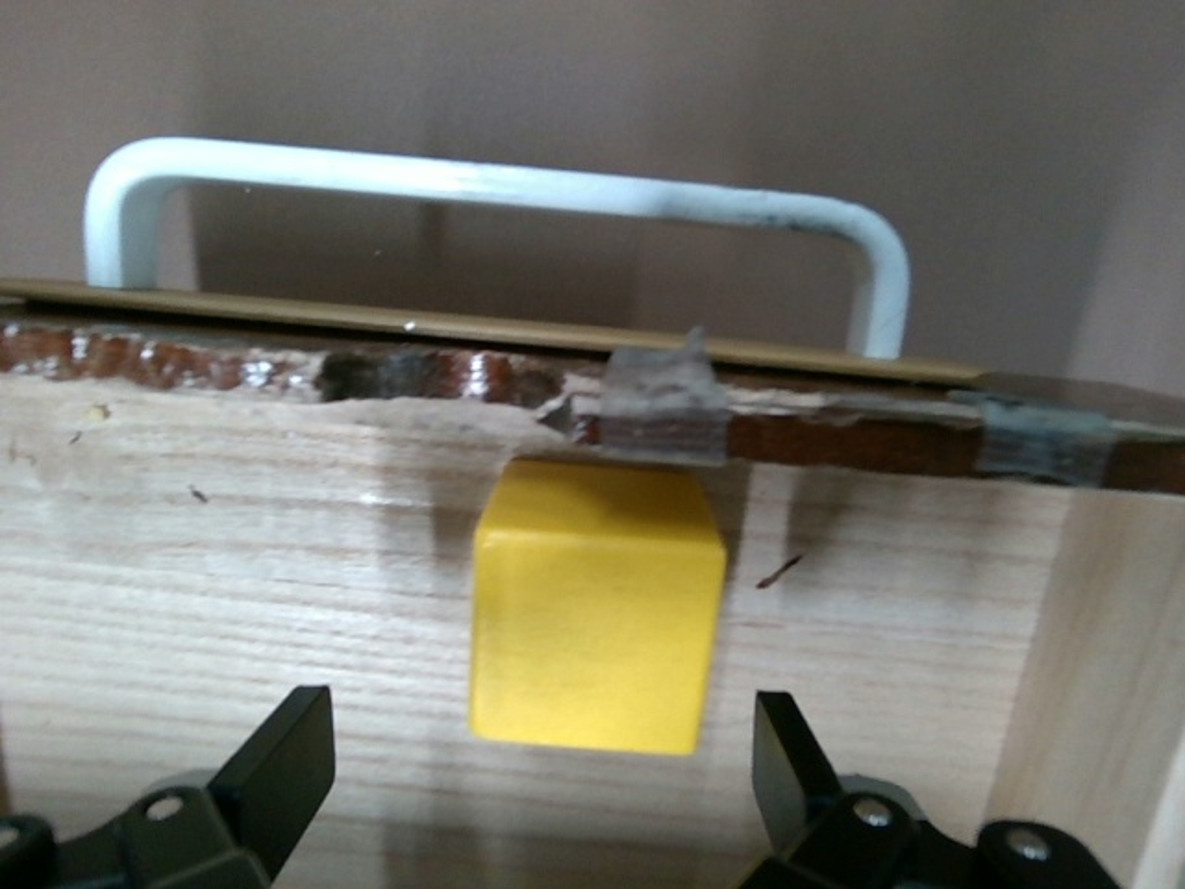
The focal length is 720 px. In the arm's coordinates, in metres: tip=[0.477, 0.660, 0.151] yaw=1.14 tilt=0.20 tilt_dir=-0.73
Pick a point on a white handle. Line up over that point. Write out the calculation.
White handle: at (134, 180)
Spot straight below the gripper: (550, 708)
Error right in the image ≈ -0.080 m
Error up in the image ≈ 0.115 m
Image right, in the arm's axes = (cos(yaw), sin(yaw)) = (cos(1.14), sin(1.14)) = (0.418, 0.909)
Image up, in the arm's axes = (-sin(yaw), cos(yaw)) = (-0.909, 0.418)
Move = error right * image right + error up * image up = -0.080 * (0.418, 0.909) + 0.115 * (-0.909, 0.418) = (-0.138, -0.025) m
Goal = tip + move = (0.477, 0.660) + (-0.138, -0.025) = (0.339, 0.635) m
Distance to move = sqrt((-0.138)^2 + (-0.025)^2) = 0.140 m
Lined up before the move (within 0.02 m)? 0.140 >= 0.02, so no
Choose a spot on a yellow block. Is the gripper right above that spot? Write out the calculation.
Yellow block: at (598, 560)
Spot straight below the gripper: (550, 708)
Error right in the image ≈ 0.012 m
Error up in the image ≈ 0.039 m
Image right, in the arm's axes = (cos(yaw), sin(yaw)) = (cos(1.14), sin(1.14)) = (0.418, 0.909)
Image up, in the arm's axes = (-sin(yaw), cos(yaw)) = (-0.909, 0.418)
Move = error right * image right + error up * image up = 0.012 * (0.418, 0.909) + 0.039 * (-0.909, 0.418) = (-0.030, 0.027) m
Goal = tip + move = (0.477, 0.660) + (-0.030, 0.027) = (0.447, 0.687) m
Distance to move = sqrt((-0.030)^2 + 0.027^2) = 0.040 m
Lined up (within 0.02 m)? 0.040 >= 0.02, so no
